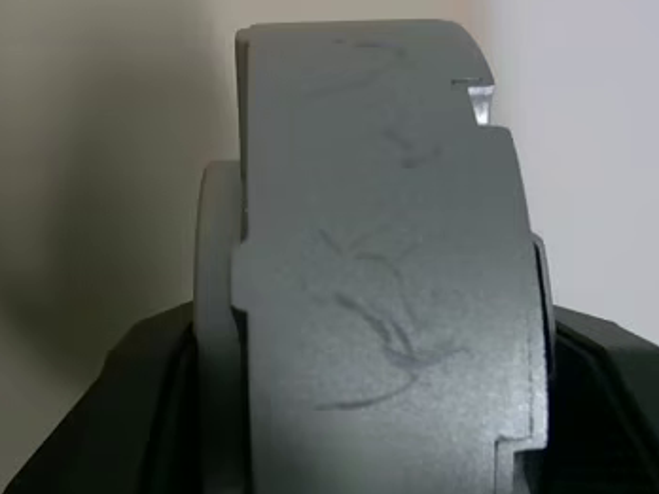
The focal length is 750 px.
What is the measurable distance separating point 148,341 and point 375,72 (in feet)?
0.132

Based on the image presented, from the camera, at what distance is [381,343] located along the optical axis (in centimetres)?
7.2

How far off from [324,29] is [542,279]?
0.041 m

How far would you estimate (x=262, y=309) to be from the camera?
71 mm

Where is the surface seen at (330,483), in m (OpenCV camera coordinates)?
(0.000, 0.022, 0.070)

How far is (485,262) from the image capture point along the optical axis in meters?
0.075

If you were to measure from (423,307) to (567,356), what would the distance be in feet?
0.063

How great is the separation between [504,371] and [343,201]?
2.3cm

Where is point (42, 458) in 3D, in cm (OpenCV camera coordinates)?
(-2.5, 1.9, 6.4)

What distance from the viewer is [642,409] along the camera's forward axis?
0.230ft

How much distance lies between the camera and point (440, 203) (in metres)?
0.078

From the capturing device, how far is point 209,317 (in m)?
0.077

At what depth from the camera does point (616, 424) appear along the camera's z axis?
0.071m

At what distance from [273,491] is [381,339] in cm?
1.8

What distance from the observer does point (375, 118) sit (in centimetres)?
8.4

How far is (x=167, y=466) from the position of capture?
6.7 centimetres

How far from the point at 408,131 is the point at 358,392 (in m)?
0.030

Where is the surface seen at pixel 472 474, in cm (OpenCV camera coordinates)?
(1.4, 2.2, 7.1)
